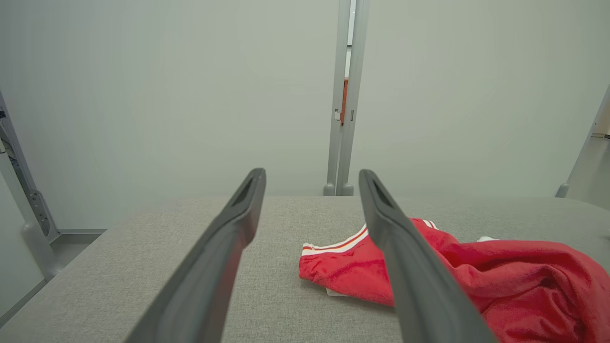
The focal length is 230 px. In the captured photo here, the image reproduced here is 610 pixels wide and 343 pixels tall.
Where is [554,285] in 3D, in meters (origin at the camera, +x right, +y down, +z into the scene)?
(0.222, 0.108, 0.193)

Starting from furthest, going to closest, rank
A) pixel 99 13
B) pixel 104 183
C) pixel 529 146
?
pixel 529 146 > pixel 104 183 > pixel 99 13

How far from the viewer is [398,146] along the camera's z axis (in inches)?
31.46

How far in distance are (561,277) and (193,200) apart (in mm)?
532

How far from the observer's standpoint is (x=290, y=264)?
12.11 inches

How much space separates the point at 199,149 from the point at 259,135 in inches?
7.70

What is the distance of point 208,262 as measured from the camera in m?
0.064

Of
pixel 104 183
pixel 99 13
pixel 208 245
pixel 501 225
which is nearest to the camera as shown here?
pixel 208 245

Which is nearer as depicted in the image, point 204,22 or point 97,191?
point 204,22

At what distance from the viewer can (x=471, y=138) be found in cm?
80.7

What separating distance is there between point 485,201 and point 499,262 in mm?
337

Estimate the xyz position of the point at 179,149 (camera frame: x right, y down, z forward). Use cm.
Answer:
(-39.9, -4.6, 74.2)

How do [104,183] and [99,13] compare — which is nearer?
[99,13]

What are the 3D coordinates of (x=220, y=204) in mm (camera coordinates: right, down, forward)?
(-165, 80, 459)

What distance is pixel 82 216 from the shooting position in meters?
0.796

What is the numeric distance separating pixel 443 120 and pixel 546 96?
0.389 meters

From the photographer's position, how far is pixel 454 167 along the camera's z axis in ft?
2.776

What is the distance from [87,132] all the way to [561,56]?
5.066 ft

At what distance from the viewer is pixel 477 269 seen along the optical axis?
241mm

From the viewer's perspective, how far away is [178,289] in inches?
2.20

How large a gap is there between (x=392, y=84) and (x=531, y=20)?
470mm

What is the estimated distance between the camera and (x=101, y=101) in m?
0.665

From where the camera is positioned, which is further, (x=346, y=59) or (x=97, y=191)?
(x=97, y=191)
